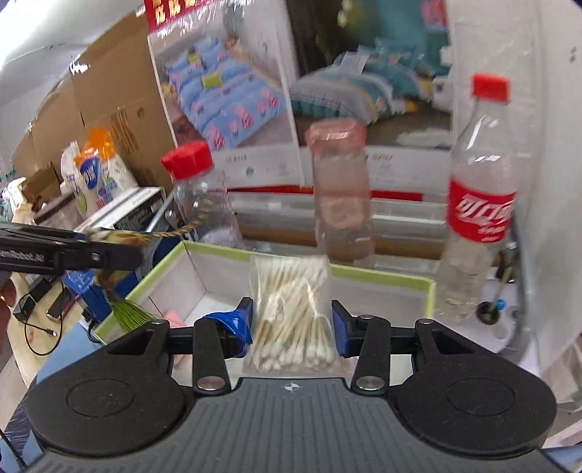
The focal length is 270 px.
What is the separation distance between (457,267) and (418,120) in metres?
0.175

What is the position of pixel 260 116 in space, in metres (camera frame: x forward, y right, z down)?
(0.335, -0.042, -0.161)

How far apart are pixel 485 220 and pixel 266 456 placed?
0.212m

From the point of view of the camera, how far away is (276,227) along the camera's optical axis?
362 millimetres

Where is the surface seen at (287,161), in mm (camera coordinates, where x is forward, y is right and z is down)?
(363, -6, -106)

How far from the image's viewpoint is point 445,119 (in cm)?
26.0

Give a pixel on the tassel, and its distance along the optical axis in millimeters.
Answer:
(129, 315), 236 millimeters

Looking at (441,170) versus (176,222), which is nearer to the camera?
(441,170)

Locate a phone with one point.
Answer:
[60, 305]

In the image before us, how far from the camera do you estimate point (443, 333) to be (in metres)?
0.077

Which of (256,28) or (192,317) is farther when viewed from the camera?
(192,317)

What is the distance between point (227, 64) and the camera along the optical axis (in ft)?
0.980

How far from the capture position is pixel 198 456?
3.3 cm

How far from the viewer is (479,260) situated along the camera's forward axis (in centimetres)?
19.9

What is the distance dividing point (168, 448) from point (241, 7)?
39.0cm

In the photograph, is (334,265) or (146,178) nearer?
(334,265)

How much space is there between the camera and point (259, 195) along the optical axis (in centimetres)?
34.8

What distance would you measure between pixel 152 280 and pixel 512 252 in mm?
363

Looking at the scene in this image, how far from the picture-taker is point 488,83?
12.8 centimetres
